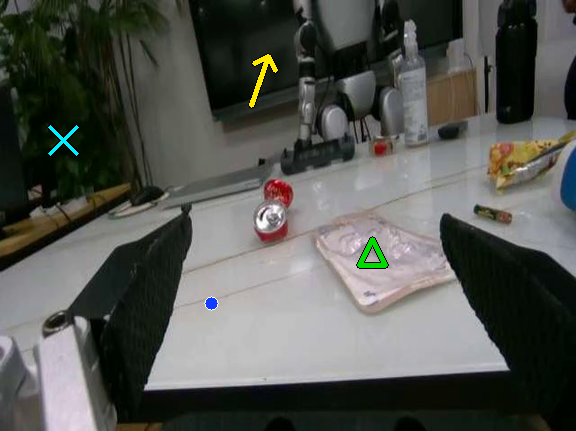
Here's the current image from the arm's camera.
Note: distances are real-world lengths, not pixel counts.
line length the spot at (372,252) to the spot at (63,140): 267.9 cm
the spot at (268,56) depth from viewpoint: 232.3 cm
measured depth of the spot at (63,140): 223.7 cm
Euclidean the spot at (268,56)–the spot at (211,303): 223.3 cm
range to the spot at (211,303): 35.0 cm
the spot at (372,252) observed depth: 34.9 cm
